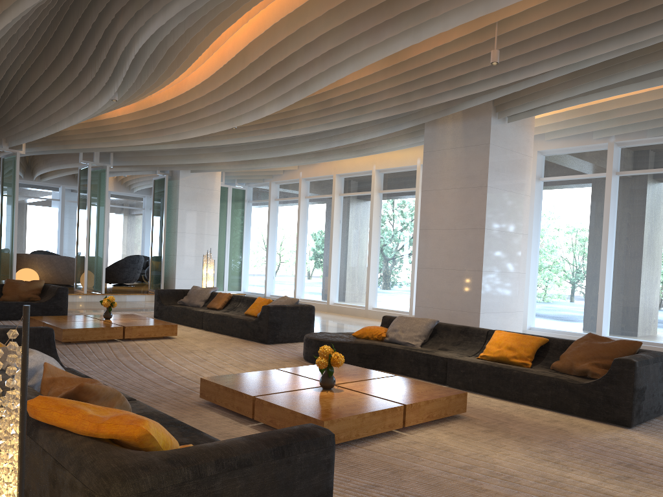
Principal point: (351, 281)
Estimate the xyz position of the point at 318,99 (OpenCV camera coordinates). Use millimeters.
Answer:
(-523, -2933, 9234)

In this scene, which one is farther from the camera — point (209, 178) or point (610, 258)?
point (209, 178)

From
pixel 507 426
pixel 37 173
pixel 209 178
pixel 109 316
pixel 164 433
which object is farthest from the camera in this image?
pixel 37 173

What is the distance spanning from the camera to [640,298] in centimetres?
941

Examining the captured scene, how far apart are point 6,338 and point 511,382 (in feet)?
14.5

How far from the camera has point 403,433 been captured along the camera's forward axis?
4.29 m

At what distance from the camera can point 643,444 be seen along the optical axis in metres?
4.31

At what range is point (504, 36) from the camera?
6374 millimetres

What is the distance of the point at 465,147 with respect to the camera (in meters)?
8.72

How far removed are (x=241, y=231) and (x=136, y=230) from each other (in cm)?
720

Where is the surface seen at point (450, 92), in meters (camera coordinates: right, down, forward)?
(1.32, -2.51, 7.63)

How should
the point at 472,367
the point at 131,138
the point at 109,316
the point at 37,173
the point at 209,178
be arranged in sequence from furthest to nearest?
the point at 37,173 → the point at 209,178 → the point at 131,138 → the point at 109,316 → the point at 472,367

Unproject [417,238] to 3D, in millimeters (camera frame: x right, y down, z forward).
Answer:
(1443, -945, 12570)

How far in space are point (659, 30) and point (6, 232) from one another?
13.6m

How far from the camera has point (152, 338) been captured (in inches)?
332

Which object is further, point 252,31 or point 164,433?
point 252,31

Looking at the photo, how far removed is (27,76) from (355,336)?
7367 millimetres

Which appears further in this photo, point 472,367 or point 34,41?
point 34,41

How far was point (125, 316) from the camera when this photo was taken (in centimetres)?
922

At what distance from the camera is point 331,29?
6.47m

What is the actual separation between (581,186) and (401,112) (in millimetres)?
3834

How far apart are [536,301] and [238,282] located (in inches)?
375

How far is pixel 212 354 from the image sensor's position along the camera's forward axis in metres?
7.35
